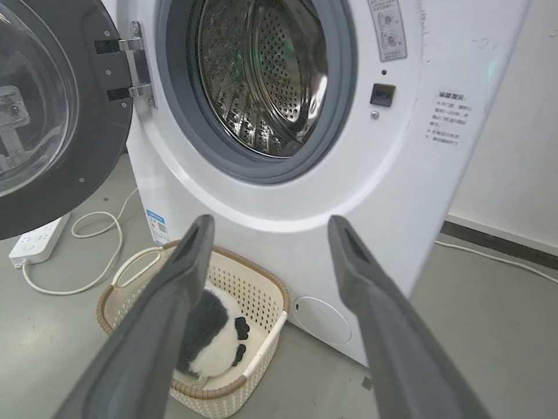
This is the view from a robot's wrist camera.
Input: depth check: pixel x=358, y=373 vs the white power strip at x=38, y=241, which is farther
Output: the white power strip at x=38, y=241
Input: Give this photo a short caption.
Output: Open washing machine above a laundry basket
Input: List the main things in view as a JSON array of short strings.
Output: ["washing machine", "open washing machine door", "basket", "black and white plush item", "power strip", "white cord", "gripper fingers", "floor", "wall"]
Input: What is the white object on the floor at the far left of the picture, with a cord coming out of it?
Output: It is a white power strip.
